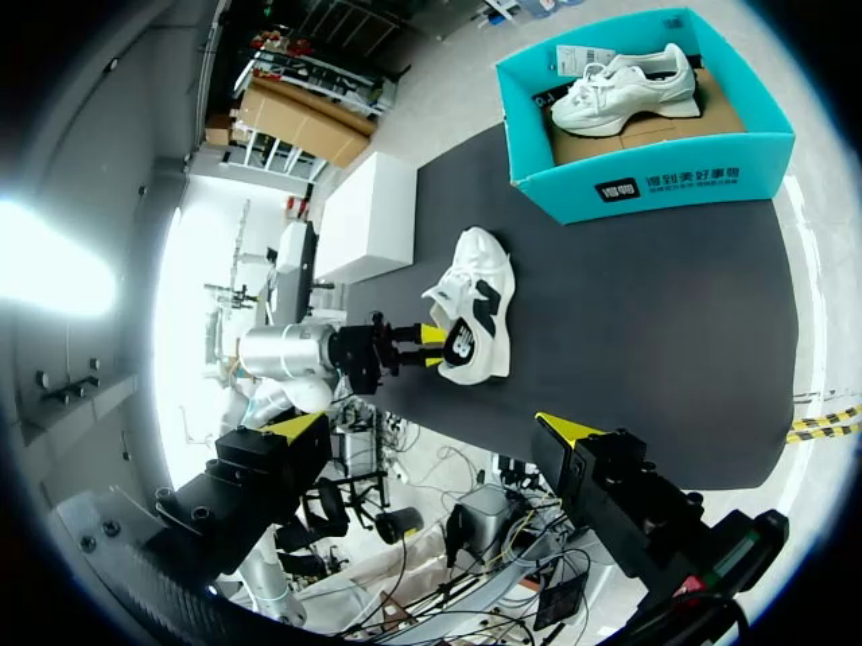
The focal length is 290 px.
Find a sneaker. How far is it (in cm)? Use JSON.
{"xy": [472, 296], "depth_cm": 45.9}
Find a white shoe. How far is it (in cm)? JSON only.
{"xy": [602, 100], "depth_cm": 28.3}
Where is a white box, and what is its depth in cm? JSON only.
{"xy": [369, 214], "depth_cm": 64.4}
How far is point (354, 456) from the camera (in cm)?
193.7
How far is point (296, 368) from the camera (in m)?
0.44
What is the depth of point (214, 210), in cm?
350.8
